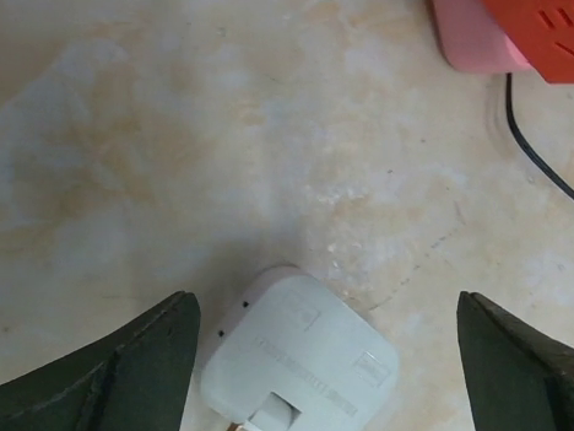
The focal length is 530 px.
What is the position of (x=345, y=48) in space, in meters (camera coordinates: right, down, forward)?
(0.021, -0.060, 0.191)

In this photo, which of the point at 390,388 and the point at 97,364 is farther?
the point at 390,388

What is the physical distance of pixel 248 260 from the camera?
0.617 ft

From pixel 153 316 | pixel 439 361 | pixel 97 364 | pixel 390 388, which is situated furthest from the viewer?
pixel 439 361

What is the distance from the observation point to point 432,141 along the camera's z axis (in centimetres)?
20.6

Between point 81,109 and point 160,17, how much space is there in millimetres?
38

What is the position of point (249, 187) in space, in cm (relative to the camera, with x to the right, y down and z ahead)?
(-1.3, -1.0, 18.6)

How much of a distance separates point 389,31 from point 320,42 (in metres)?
0.028

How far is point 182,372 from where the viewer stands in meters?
0.133

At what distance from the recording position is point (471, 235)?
0.709 feet

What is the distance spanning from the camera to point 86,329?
174mm

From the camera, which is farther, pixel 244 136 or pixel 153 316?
pixel 244 136

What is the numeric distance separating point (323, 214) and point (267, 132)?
0.117 ft

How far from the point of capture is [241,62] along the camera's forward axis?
0.592 ft

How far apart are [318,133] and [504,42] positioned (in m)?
0.070

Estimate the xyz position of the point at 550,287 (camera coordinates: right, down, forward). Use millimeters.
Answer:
(121, 33, 233)

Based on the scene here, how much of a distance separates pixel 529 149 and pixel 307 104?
9.1cm

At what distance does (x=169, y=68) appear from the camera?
0.174 meters

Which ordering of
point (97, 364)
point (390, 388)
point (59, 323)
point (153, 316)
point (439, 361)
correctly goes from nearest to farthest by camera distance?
point (97, 364)
point (153, 316)
point (59, 323)
point (390, 388)
point (439, 361)

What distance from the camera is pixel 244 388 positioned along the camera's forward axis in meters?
0.176

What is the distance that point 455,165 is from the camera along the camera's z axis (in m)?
0.210

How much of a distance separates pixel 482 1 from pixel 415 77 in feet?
0.127

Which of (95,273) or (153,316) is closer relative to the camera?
(153,316)
